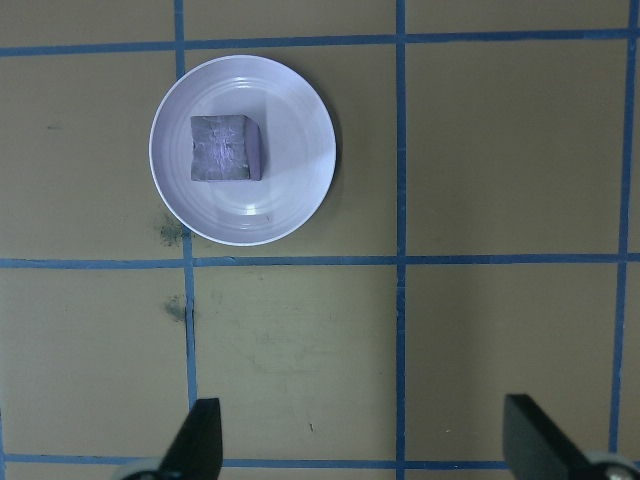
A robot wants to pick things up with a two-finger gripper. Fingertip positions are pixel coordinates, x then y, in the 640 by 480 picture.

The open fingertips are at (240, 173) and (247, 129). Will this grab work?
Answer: No

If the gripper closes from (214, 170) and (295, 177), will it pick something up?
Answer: No

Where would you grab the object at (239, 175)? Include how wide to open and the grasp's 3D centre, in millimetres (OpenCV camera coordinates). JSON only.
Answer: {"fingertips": [[222, 193], [232, 107]], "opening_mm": 89, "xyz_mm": [-102, -90, 480]}

